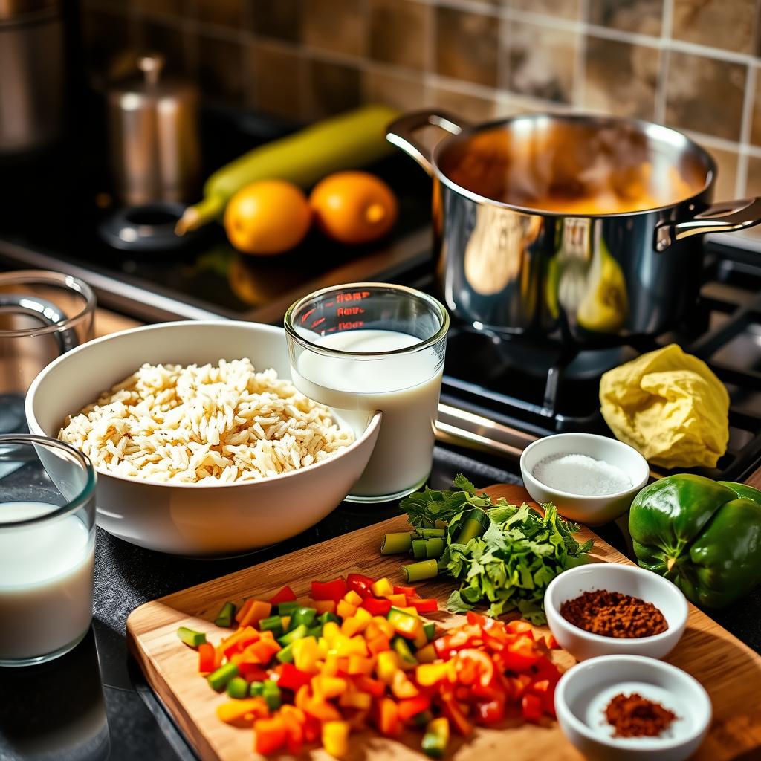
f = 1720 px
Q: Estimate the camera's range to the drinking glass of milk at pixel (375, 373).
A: About 108.0cm.
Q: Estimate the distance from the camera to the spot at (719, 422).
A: About 109.8cm.
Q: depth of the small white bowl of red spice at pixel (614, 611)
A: About 97.0cm.
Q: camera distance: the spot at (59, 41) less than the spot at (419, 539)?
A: No.
